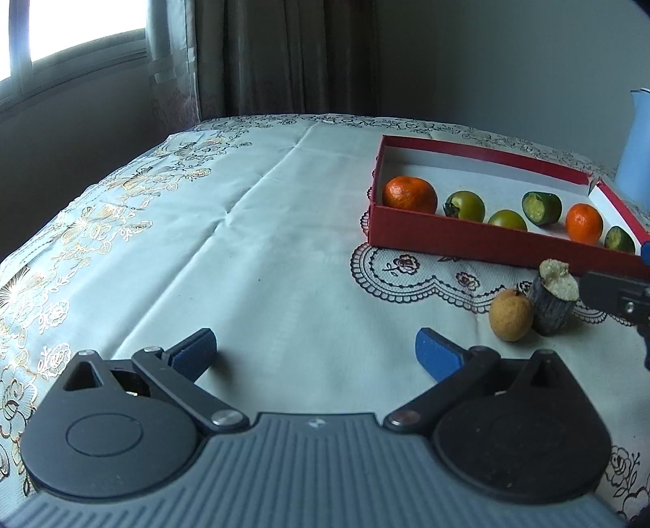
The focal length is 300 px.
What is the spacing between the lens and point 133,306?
0.583 feet

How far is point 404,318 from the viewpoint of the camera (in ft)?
0.553

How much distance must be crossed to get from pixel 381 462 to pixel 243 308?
142mm

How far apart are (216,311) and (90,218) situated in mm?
244

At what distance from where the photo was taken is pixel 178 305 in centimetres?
18.0

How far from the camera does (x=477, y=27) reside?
2.495ft

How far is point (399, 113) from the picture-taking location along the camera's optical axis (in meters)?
1.172

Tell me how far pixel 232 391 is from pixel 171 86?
2.467 ft

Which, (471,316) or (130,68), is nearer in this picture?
(471,316)

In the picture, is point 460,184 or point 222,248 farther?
point 460,184

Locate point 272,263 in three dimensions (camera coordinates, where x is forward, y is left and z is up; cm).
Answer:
(21.0, 3.1, -0.4)

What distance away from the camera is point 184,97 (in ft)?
2.010

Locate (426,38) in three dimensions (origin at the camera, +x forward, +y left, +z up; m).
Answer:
(0.910, -0.434, 0.865)

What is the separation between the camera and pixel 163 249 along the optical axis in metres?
0.227

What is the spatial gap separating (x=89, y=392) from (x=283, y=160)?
1.144 ft

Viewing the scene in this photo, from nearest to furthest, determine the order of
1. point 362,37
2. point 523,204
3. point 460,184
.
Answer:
point 523,204 < point 460,184 < point 362,37

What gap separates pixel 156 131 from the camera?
2.234 feet
